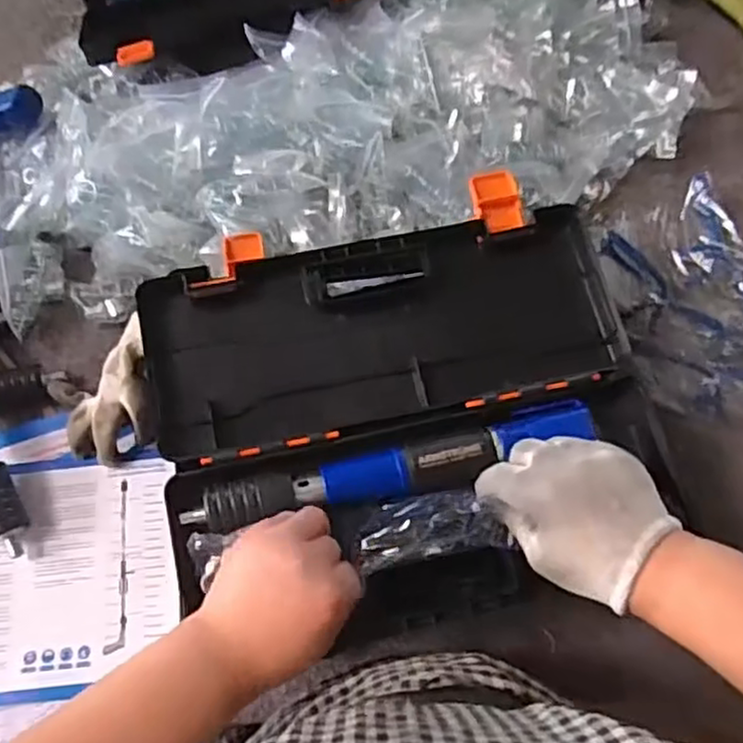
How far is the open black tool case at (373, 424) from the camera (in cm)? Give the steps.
Edges: (170, 542), (658, 420)
Real size ≈ 36.0 cm
Size in the image = √((658 − 170)² + (542 − 420)²) = 503 px
Focal length ≈ 700 px
Depth = focal length × real size / size in the image = 700 × 36.0 / 503 = 50.1 cm
